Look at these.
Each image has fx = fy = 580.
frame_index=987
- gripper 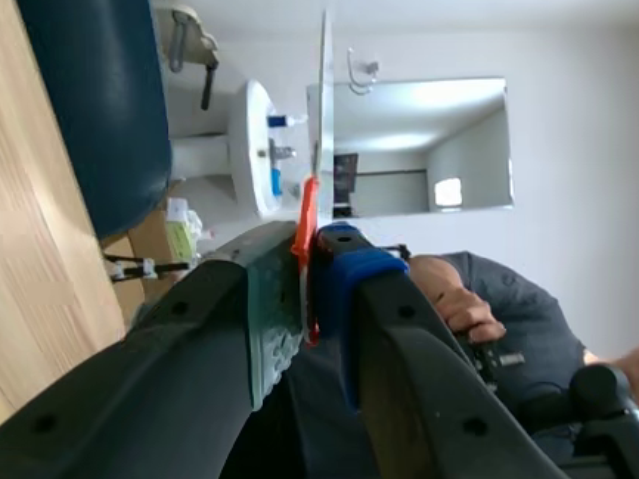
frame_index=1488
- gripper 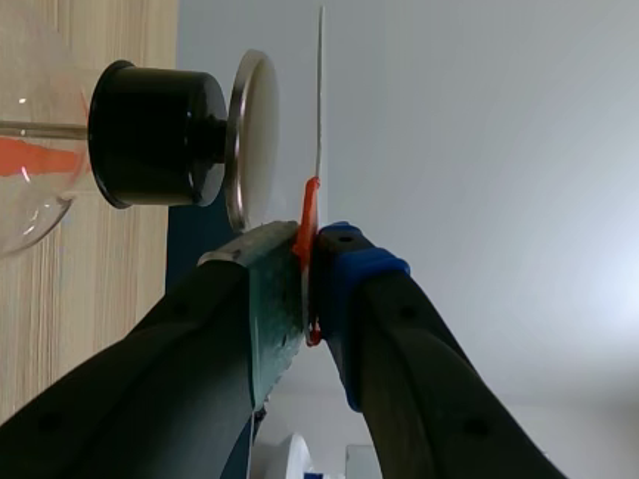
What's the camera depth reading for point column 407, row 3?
0.96 metres
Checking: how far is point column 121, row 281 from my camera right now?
0.46 metres
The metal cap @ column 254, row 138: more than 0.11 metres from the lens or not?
Yes
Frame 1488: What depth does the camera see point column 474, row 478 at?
0.06 metres
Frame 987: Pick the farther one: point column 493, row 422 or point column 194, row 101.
Point column 194, row 101
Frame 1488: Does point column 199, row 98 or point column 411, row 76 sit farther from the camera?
Point column 411, row 76
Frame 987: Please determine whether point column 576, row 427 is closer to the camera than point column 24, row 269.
No
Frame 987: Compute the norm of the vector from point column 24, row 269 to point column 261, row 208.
1.92 metres
